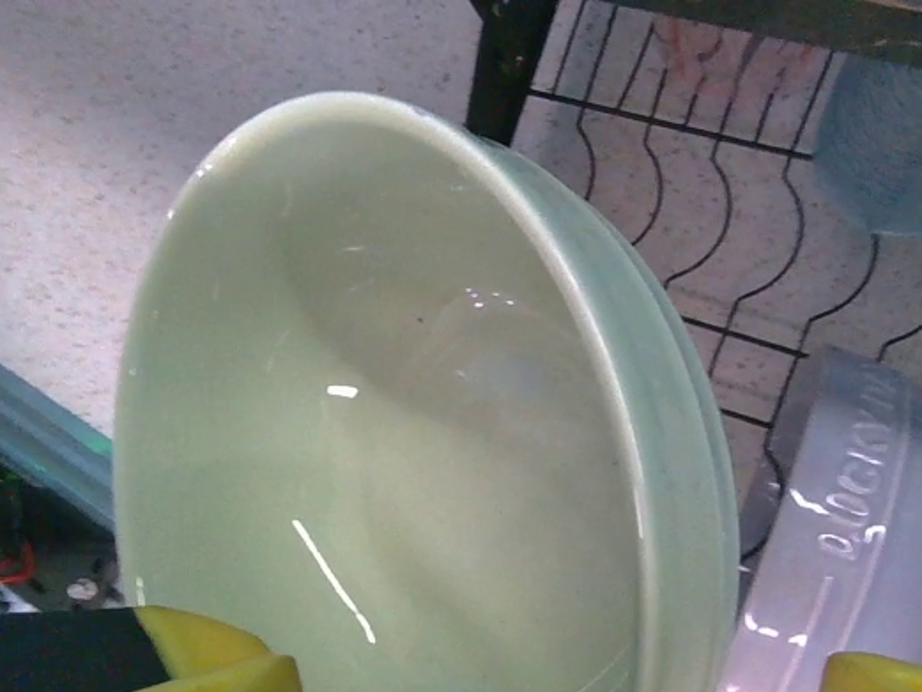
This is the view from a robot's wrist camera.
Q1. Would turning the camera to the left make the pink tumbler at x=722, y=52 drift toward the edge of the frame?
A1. yes

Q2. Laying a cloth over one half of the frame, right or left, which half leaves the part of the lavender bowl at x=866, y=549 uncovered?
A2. left

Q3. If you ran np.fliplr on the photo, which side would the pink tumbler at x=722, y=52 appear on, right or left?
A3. left

